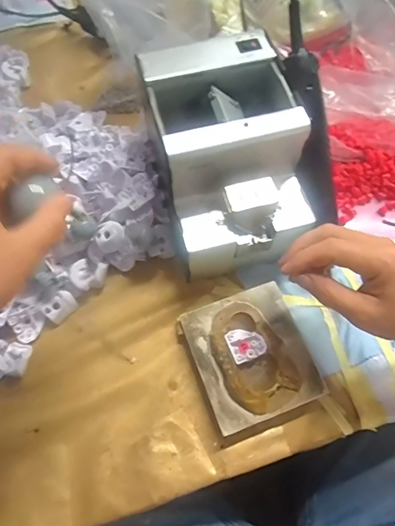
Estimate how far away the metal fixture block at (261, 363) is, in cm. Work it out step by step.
Endpoints: (227, 297), (277, 424)
Actual size ≈ 12.9 cm
Size in the image = sqrt((277 - 227)^2 + (424 - 297)^2) = 136 px
Focal length ≈ 380 px
Depth = focal length * actual size / size in the image = 380 * 12.9 / 136 = 36.0 cm
